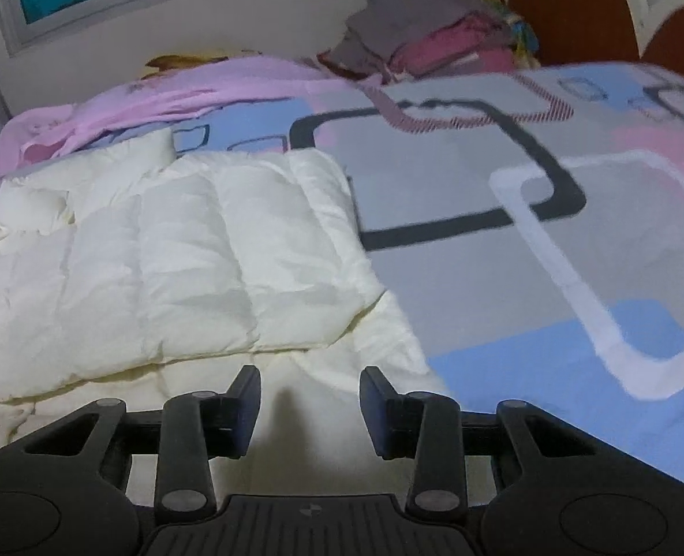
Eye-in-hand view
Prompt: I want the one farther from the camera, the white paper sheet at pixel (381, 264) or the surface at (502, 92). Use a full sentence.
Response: I can't tell, because I don't see any white paper sheet.

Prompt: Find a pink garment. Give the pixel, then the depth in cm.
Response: (150, 105), 62.4 centimeters

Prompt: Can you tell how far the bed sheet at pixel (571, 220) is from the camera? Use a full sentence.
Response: The camera's distance to the bed sheet at pixel (571, 220) comes out to 30.7 centimeters.

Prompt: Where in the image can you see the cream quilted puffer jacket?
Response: (138, 267)

